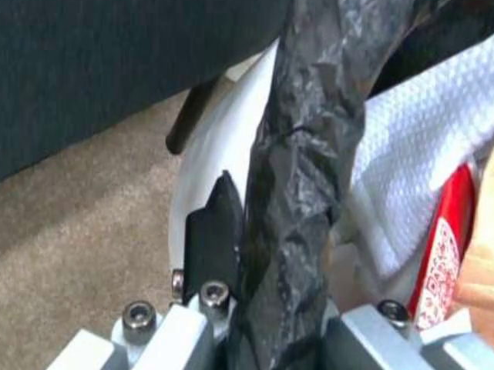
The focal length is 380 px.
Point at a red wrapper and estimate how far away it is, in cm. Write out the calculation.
Location: (443, 257)
Endpoints: (427, 242), (464, 252)
Span in the image = √((464 - 427)² + (252 - 242)²) = 38 px
Actual span ≈ 1.4 cm
Distance = focal length × actual span / span in the image = 380 × 1.4 / 38 = 14.0 cm
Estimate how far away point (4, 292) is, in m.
0.387
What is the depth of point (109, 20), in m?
0.181
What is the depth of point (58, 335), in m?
0.396
